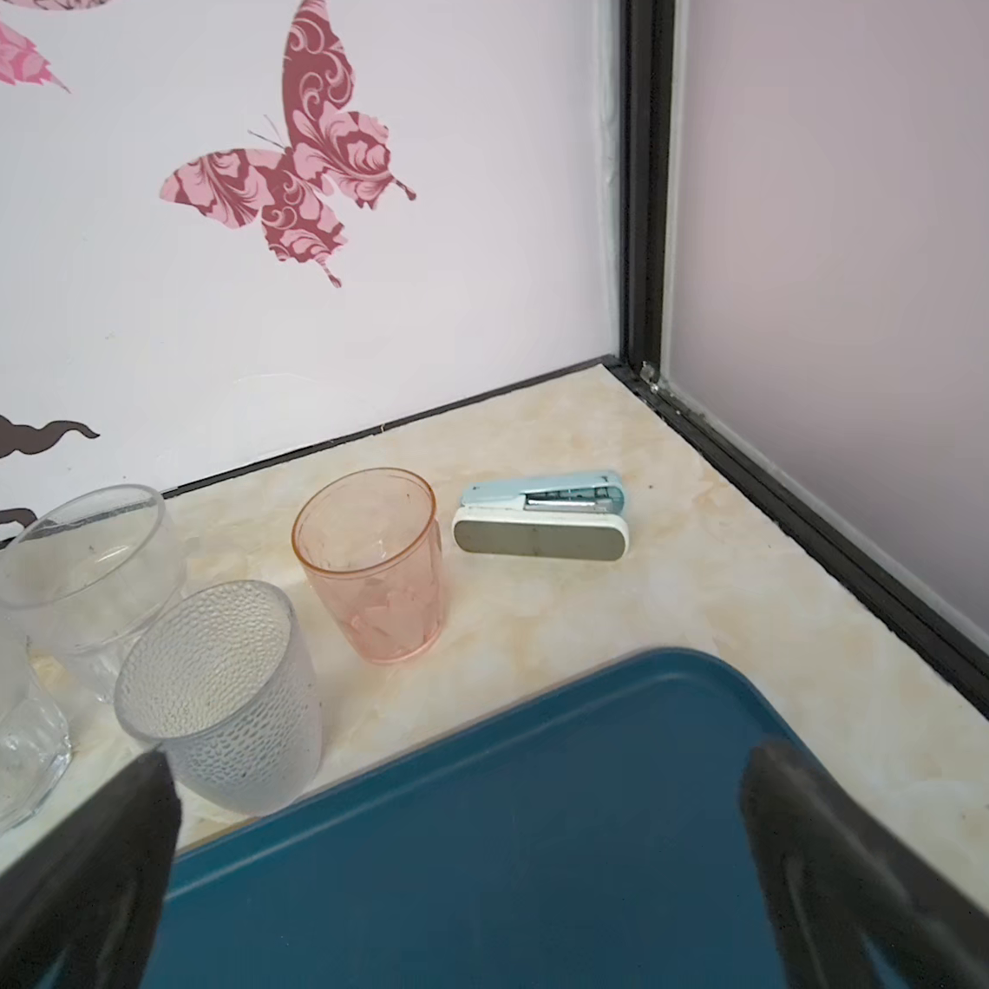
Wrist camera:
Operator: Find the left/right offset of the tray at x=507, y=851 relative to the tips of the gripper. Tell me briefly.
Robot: Best guess: 1.7 cm right.
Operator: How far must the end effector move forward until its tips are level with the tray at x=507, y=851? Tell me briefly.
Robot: 8.5 cm.
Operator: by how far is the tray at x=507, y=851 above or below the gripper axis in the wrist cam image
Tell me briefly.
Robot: Approximately 15.8 cm down.
